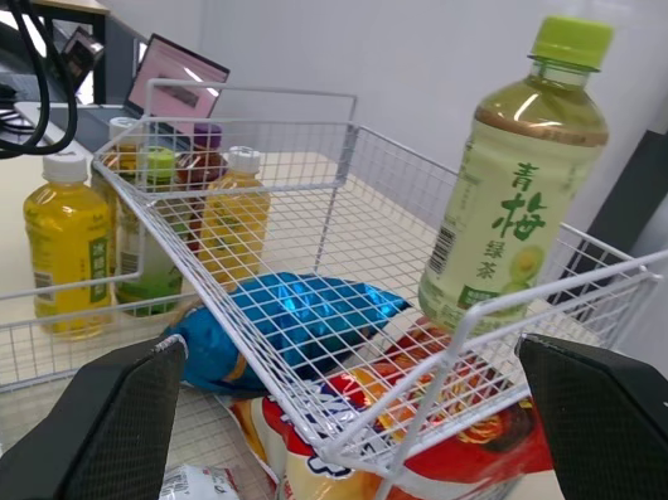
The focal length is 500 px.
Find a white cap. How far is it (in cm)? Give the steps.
Position in the image: (67, 166)
Edge pixels: (64, 151), (64, 183)
Size in pixels = 183 - 151 = 32 px
Physical size ≈ 2.5 cm
Distance = focal length × physical size / size in pixels = 500 × 2.5 / 32 = 39.1 cm
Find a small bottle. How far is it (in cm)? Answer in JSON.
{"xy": [202, 166], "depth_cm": 42.8}
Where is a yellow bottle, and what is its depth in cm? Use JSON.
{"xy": [67, 217], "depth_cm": 38.5}
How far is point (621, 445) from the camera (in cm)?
7.0
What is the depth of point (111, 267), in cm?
45.4
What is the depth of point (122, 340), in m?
0.457
